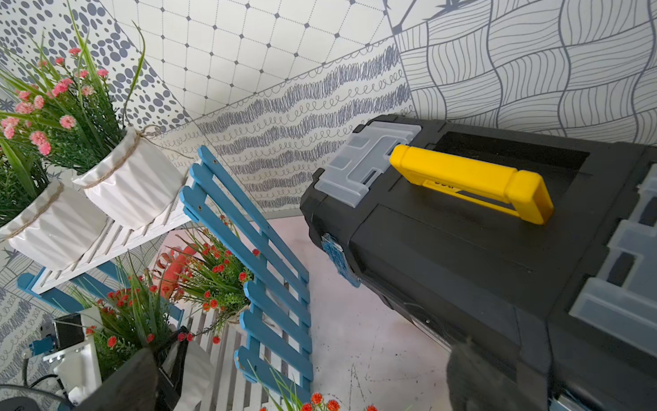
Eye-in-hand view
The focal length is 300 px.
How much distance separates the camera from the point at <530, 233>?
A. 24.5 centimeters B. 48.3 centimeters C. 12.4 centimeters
A

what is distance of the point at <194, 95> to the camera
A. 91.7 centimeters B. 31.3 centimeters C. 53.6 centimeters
C

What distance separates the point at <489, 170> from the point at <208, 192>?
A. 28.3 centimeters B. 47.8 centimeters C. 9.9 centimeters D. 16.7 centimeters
A

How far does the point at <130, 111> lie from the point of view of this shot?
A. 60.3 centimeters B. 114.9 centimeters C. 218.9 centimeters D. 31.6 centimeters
A

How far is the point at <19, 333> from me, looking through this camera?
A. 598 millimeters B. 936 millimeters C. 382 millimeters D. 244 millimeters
A

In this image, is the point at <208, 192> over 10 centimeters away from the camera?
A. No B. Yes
B

